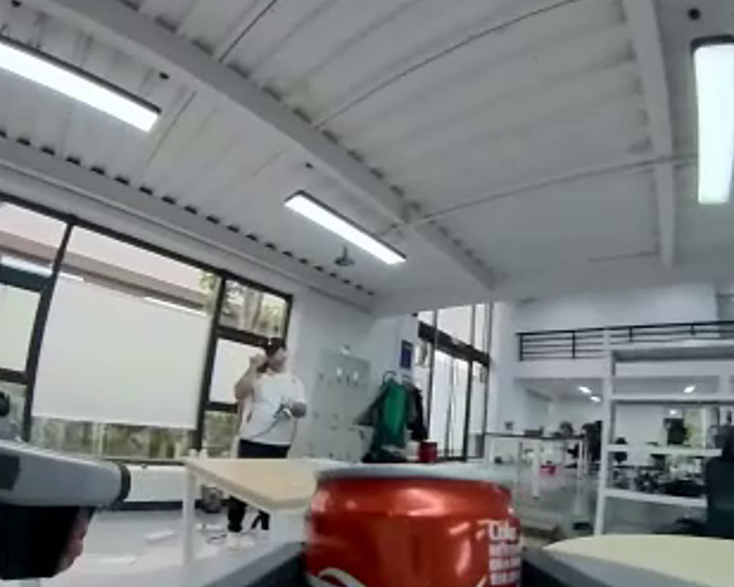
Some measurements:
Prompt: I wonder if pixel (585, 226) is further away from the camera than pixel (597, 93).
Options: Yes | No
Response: Yes

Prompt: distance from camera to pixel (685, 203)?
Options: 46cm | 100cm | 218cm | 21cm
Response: 218cm

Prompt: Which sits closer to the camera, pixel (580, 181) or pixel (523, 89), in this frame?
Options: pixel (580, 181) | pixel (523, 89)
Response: pixel (523, 89)

